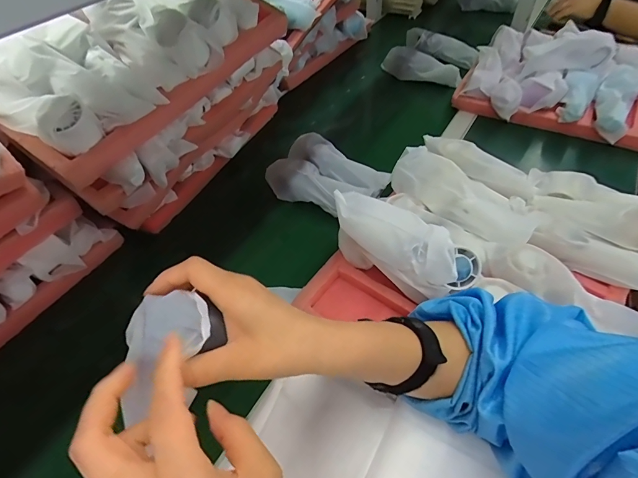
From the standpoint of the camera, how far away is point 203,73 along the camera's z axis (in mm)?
519

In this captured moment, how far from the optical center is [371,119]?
3.727 ft

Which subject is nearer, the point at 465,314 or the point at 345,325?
the point at 345,325

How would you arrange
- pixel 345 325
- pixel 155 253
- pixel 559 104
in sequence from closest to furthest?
pixel 345 325 → pixel 155 253 → pixel 559 104

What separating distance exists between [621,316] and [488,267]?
138mm

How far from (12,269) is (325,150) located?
497 millimetres

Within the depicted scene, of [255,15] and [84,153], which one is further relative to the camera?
[255,15]

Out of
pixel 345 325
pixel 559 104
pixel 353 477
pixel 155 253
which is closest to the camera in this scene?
pixel 345 325

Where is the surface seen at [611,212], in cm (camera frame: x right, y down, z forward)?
(37.7, -3.4, 46.3)

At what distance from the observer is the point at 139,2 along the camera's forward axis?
51.4 centimetres

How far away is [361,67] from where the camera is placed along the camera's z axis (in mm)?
1103

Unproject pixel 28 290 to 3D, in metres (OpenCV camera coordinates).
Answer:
(-0.407, 0.072, 0.503)

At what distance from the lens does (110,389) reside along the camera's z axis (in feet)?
0.659

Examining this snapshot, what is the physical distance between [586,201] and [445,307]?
0.300 m

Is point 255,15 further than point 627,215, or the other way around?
point 255,15

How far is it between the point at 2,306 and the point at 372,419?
51.0 centimetres

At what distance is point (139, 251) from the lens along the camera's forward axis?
2.044 ft

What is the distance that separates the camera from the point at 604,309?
1.260 feet

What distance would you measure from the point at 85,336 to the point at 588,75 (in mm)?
1087

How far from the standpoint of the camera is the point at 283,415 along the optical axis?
0.370 meters

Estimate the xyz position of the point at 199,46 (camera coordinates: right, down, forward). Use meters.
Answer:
(-0.168, -0.272, 0.507)

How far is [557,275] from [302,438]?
338mm

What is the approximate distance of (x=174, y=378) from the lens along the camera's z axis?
0.636 ft
